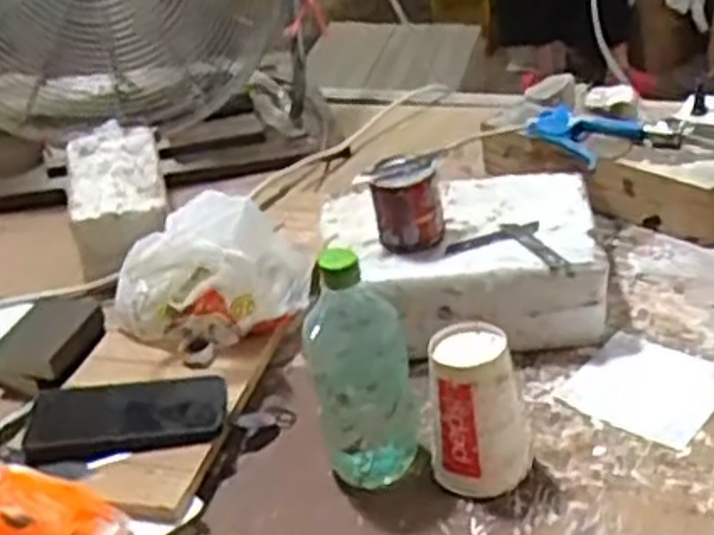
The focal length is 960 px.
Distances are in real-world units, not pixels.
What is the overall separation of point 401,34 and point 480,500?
7.151ft

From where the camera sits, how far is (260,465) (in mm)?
841

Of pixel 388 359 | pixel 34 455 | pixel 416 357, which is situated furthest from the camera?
pixel 416 357

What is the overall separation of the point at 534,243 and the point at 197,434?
13.86 inches

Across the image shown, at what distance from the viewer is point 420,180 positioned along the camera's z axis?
89.5cm

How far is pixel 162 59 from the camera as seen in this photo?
54.14 inches

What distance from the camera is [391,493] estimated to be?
0.789 metres

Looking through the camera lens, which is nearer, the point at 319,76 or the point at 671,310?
the point at 671,310

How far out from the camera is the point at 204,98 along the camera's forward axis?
134.7cm

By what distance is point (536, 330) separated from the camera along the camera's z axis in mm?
897

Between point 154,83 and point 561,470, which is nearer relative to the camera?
point 561,470

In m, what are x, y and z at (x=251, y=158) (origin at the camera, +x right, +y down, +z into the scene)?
(-0.140, -0.145, 1.310)

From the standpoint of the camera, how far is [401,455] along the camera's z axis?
811mm

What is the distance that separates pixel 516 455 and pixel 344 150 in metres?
0.683

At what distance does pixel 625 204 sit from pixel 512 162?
0.175m

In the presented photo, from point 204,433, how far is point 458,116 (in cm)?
73.9

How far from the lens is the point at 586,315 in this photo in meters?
0.888

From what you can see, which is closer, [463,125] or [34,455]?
[34,455]

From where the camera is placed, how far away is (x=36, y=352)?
3.251ft

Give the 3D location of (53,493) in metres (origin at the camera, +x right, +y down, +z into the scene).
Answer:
(-0.243, 0.182, 0.780)

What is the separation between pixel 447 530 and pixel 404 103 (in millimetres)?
836

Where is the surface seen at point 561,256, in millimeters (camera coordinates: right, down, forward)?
(188, -10, 881)

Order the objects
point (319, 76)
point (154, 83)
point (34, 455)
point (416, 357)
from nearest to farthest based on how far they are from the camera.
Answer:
point (34, 455) < point (416, 357) < point (154, 83) < point (319, 76)
